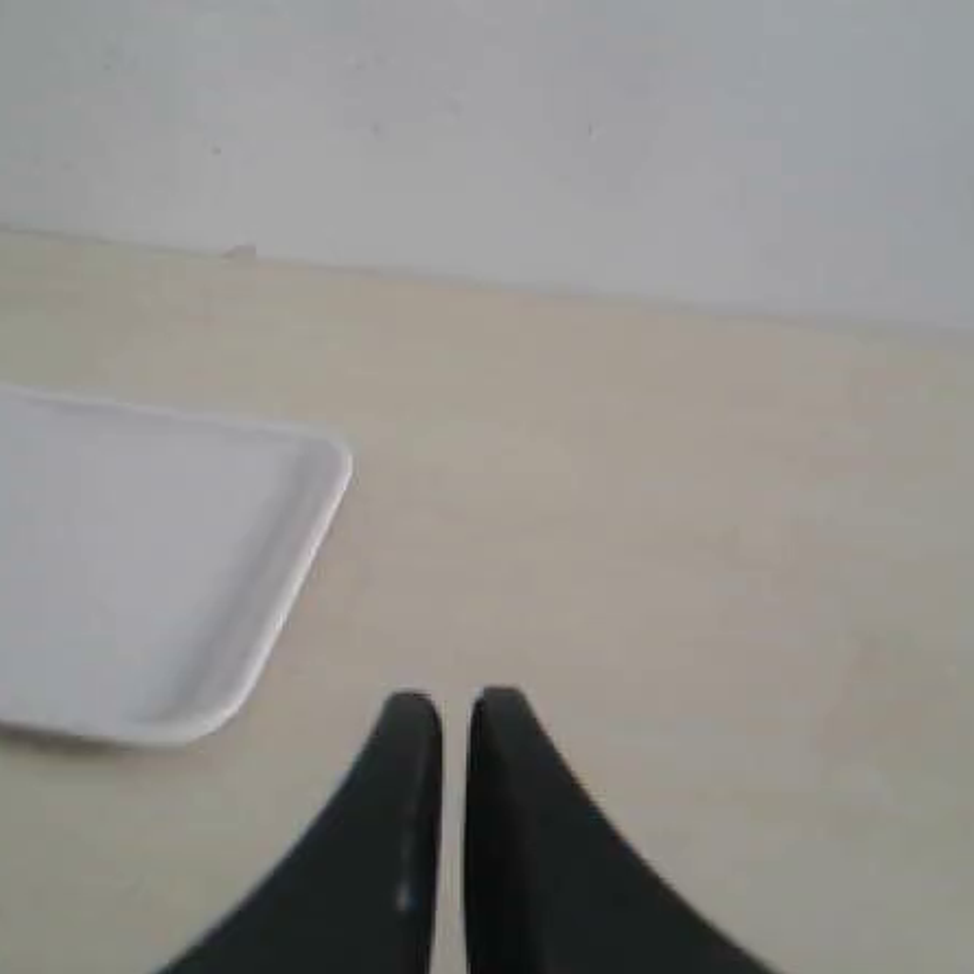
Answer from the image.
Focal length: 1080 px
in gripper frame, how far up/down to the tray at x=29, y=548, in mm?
Move 108 millimeters down.

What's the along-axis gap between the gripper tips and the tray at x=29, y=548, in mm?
Approx. 303 millimeters.

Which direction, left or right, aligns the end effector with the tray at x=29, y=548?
Left, that's it.

